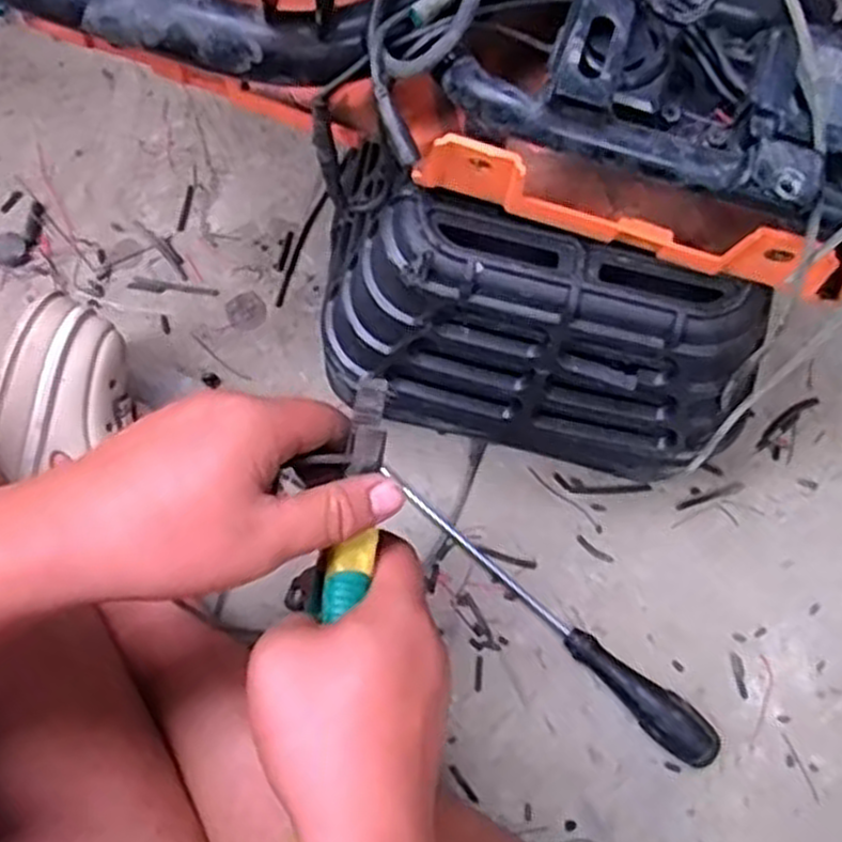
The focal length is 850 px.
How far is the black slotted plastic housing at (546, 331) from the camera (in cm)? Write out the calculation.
Edge pixels: (328, 270), (723, 416)
True span ≈ 24.5 cm
Span in the image = √((723 − 328)² + (416 − 270)²) = 421 px
Distance = focal length × true span ÷ span in the image = 850 × 24.5 ÷ 421 = 49.5 cm
